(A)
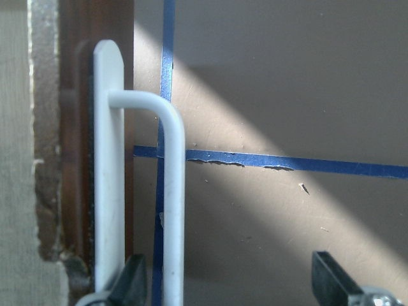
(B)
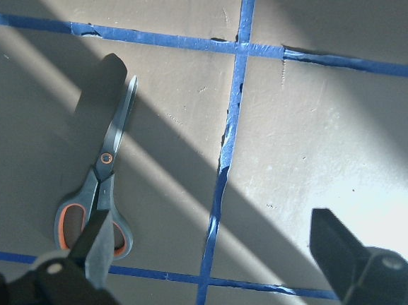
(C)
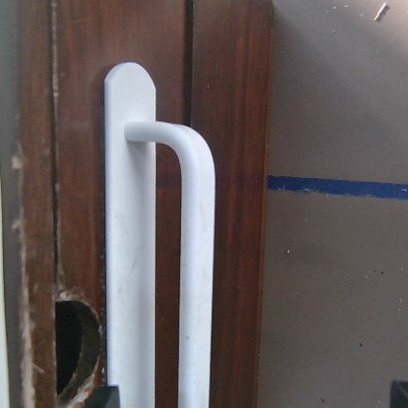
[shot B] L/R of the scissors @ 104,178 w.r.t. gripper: Left
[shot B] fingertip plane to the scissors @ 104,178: 14 cm
